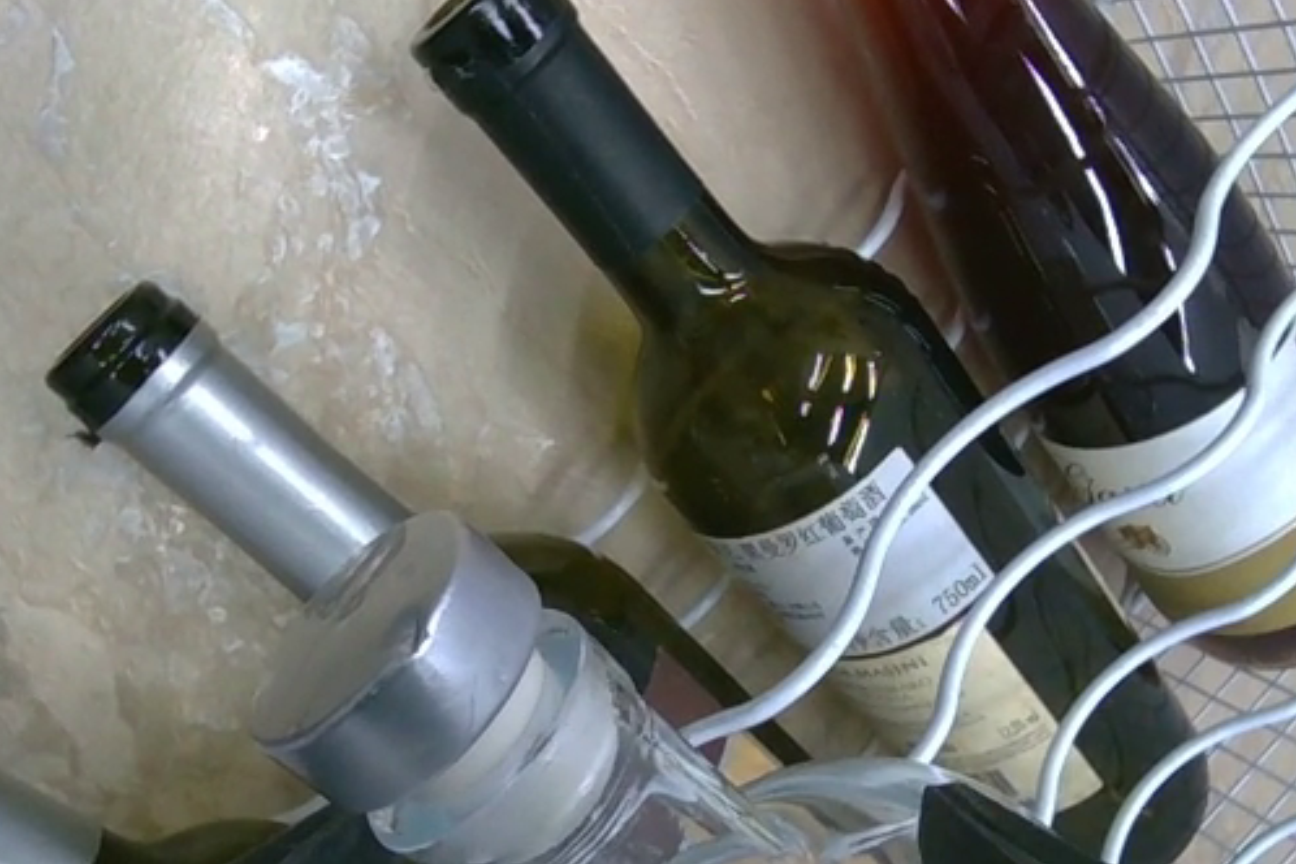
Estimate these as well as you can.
How wide does the hand have to open to take the silver cap at 409,641, in cm? Answer: Just about 3.0 centimeters.
